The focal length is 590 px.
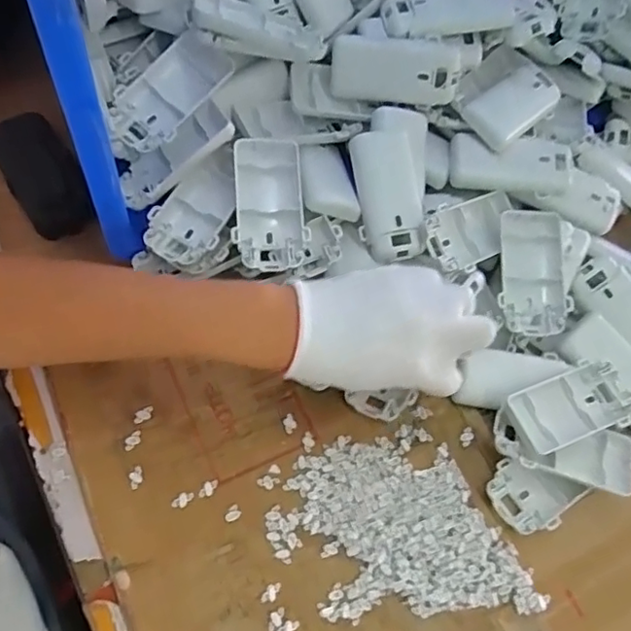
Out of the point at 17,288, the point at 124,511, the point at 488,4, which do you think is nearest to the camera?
the point at 17,288

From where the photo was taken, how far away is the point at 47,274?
342mm

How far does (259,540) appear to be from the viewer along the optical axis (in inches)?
15.34

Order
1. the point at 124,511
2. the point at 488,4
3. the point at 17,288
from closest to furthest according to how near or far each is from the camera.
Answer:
the point at 17,288 → the point at 124,511 → the point at 488,4

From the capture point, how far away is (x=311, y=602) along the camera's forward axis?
14.84 inches

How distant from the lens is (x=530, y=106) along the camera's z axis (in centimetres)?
46.0

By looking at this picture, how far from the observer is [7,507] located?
0.474 m

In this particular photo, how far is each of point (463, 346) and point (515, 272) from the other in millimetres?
96

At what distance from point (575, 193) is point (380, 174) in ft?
0.519

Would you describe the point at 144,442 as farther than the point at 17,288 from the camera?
Yes

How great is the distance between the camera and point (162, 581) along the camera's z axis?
1.226ft

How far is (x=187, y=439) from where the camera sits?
0.414m

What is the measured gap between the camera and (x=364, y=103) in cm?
45.7

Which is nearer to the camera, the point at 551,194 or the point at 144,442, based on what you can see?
the point at 144,442

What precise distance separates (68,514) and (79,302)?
151 millimetres

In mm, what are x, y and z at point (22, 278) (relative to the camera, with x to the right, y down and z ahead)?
(-171, -21, 340)

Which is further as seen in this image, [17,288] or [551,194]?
[551,194]

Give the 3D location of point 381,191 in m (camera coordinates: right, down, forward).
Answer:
(0.048, -0.091, 0.431)

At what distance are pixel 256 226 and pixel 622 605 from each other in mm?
360

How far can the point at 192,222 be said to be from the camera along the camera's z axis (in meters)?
0.421

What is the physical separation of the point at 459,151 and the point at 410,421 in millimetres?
214

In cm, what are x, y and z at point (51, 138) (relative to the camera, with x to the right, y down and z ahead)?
(-21.1, -14.1, 46.7)

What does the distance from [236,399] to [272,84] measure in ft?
0.806
